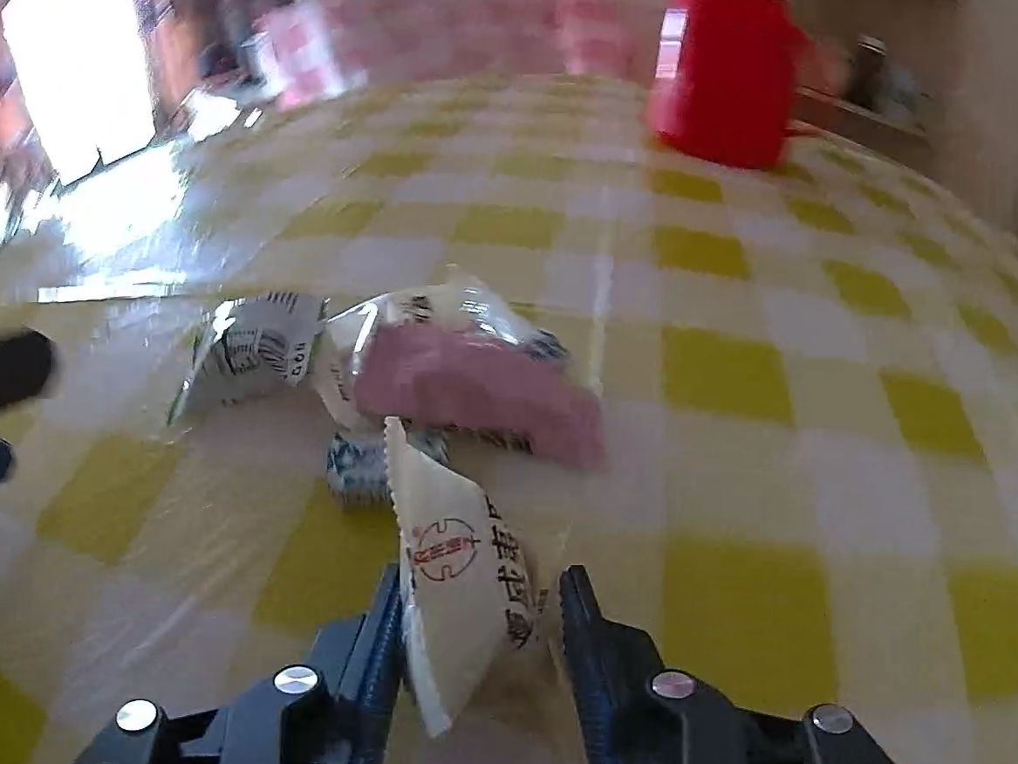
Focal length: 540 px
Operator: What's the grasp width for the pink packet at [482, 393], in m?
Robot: 0.031
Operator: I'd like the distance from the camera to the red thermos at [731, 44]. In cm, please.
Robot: 31.8
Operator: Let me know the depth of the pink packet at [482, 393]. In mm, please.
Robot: 167
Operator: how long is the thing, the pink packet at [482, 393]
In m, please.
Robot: 0.081
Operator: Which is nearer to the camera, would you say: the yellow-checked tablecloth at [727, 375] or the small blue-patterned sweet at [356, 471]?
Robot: small blue-patterned sweet
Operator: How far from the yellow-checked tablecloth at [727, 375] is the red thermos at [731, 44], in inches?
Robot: 13.5
